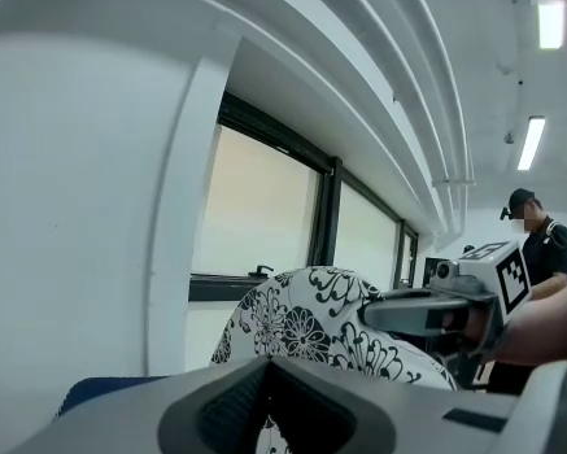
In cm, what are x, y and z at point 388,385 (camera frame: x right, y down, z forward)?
(4.5, 6.3, 5.9)

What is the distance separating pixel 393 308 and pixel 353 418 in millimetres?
139

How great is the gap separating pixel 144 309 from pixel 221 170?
69.2cm

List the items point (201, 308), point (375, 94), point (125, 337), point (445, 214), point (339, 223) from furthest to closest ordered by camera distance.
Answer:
point (445, 214), point (339, 223), point (375, 94), point (201, 308), point (125, 337)

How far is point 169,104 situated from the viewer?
1.375ft

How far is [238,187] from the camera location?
3.068 ft

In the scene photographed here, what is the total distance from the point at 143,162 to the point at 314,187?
3.522ft

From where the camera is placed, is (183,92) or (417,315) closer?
(417,315)

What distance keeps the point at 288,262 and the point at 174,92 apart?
0.960 meters

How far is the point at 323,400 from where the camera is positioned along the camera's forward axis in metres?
0.056

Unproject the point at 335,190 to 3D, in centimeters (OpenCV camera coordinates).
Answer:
(34.0, -24.6, 128.2)

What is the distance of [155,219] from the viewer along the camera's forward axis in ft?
1.268

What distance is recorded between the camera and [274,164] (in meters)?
1.090

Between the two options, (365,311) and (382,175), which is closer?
(365,311)

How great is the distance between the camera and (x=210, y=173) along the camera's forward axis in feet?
2.770

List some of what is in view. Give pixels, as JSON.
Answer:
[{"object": "cushion", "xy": [323, 314]}]

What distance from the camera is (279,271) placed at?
1086 millimetres

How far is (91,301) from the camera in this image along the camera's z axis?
28.1 centimetres
